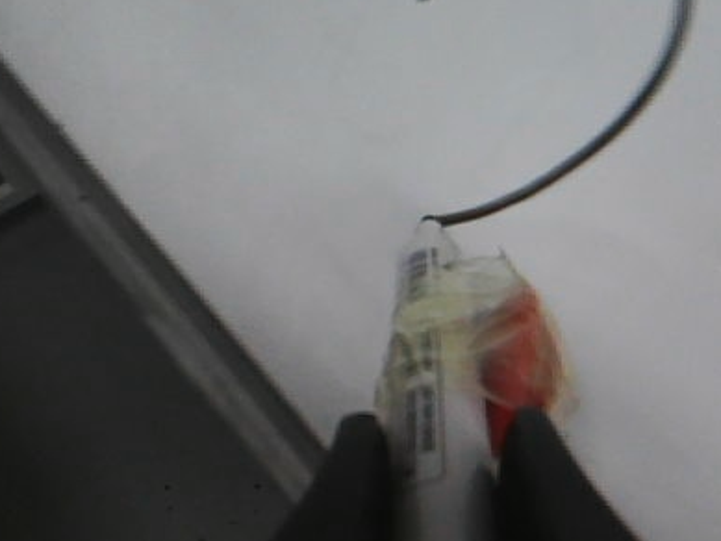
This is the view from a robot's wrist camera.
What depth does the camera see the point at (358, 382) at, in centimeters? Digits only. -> 22.6
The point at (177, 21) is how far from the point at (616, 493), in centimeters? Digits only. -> 16.6
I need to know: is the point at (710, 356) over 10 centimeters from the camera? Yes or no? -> yes
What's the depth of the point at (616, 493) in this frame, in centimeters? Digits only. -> 18.7
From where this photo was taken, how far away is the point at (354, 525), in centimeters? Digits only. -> 8.7
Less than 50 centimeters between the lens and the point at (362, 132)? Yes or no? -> yes
